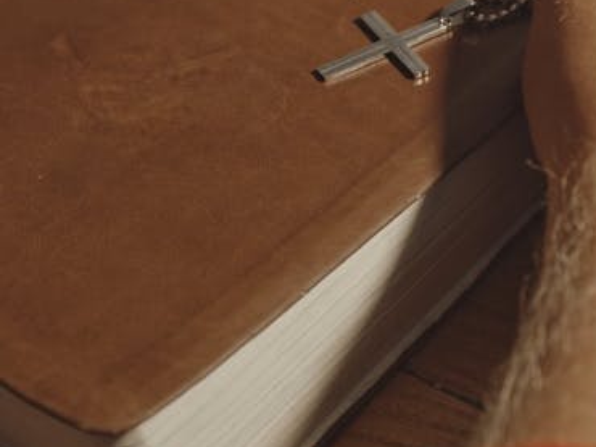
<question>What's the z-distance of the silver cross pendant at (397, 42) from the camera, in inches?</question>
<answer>Somewhere near 19.0in.</answer>
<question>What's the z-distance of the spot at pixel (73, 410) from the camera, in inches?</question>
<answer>Somewhere near 16.7in.</answer>
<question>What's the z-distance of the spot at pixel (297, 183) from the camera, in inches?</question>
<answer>Somewhere near 18.1in.</answer>
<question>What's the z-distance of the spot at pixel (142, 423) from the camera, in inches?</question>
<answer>Somewhere near 16.7in.</answer>
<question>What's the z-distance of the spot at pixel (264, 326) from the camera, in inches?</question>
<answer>Somewhere near 17.3in.</answer>
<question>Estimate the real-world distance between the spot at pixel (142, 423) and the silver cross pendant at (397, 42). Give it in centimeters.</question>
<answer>Looks like 11.5cm.</answer>
